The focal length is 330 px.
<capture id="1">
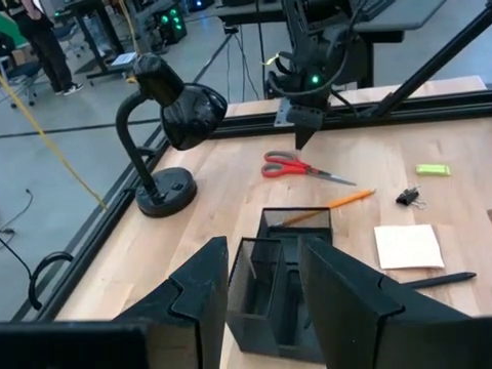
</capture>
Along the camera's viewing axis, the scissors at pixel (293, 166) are 0.7 m out.
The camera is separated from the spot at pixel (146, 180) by 0.7 m.
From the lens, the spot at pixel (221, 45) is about 4.2 m away.
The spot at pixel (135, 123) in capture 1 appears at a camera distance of 3.2 m.
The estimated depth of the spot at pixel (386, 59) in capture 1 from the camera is 2.9 m.
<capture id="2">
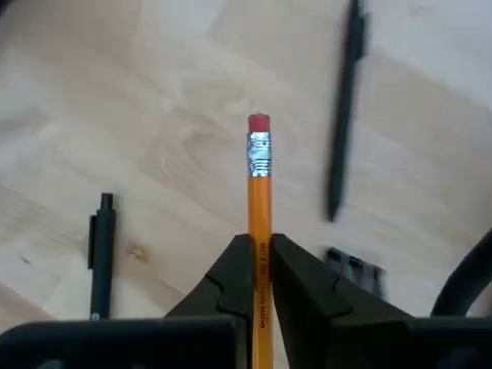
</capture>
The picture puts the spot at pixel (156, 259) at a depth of 0.2 m.
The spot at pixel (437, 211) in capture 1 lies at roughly 0.5 m from the camera.
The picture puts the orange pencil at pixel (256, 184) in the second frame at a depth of 0.1 m.
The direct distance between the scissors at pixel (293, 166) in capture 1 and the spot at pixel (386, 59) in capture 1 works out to 2.7 m.
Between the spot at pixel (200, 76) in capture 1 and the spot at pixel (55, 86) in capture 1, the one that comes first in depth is the spot at pixel (200, 76) in capture 1.
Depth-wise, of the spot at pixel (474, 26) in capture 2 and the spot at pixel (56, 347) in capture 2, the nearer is the spot at pixel (56, 347) in capture 2.
